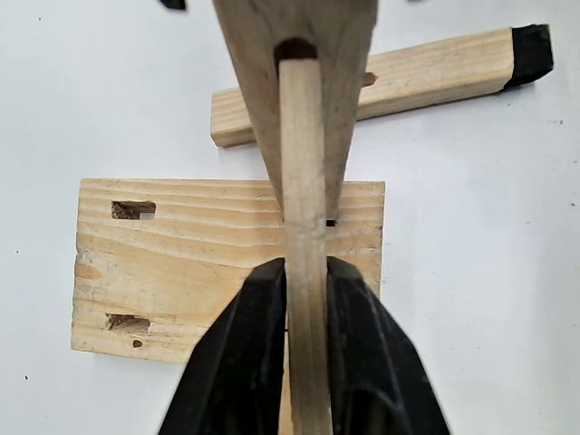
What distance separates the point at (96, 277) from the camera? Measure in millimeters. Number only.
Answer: 173
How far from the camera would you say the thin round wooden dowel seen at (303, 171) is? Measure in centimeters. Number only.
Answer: 7.5
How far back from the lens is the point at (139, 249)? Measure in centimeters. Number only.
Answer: 16.9
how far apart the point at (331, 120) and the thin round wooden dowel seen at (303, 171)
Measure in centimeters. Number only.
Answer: 2.5
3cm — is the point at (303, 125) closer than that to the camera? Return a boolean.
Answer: False
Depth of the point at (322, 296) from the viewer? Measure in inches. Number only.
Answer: 3.1
